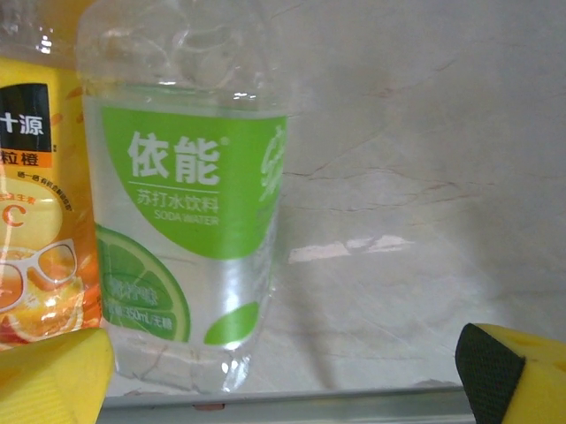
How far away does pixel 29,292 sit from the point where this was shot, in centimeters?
~12.2 centimeters.
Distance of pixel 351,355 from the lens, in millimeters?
~166 millimeters.
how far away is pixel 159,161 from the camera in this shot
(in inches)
~3.7 inches.
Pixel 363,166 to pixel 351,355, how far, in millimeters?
~91 millimeters.
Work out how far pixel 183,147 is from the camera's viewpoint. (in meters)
~0.091 meters.
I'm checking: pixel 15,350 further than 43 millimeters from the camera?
Yes.
